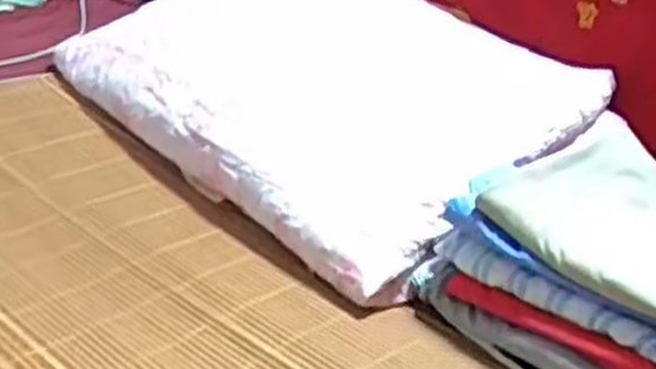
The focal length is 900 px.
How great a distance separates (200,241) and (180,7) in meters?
0.430

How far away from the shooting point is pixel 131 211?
101.7cm

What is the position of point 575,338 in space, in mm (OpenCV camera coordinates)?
(202, 126, 740)

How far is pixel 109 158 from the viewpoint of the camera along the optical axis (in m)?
1.121

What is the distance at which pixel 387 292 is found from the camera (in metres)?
0.867

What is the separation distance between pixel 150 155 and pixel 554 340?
57.0cm

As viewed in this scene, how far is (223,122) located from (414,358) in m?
0.390

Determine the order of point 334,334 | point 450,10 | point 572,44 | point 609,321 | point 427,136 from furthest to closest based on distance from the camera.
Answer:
1. point 450,10
2. point 572,44
3. point 427,136
4. point 334,334
5. point 609,321

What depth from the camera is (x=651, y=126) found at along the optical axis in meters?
1.081

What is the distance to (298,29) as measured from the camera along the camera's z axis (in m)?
1.178

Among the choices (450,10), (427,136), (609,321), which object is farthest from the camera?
(450,10)

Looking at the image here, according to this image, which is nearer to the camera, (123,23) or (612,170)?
(612,170)

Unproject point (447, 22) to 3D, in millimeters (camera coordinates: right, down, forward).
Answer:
(159, -215, 1193)

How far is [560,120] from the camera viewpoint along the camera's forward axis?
1.008m

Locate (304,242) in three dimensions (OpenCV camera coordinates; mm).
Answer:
(-23, 57, 893)

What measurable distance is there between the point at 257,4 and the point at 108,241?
0.441 metres

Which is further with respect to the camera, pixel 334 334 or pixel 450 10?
pixel 450 10

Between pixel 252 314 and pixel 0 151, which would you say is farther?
pixel 0 151

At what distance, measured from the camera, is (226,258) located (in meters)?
0.940

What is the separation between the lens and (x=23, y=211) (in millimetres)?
977

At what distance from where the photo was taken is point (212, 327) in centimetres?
81.7

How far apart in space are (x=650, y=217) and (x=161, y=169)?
574mm

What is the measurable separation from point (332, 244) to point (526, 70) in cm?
38.5
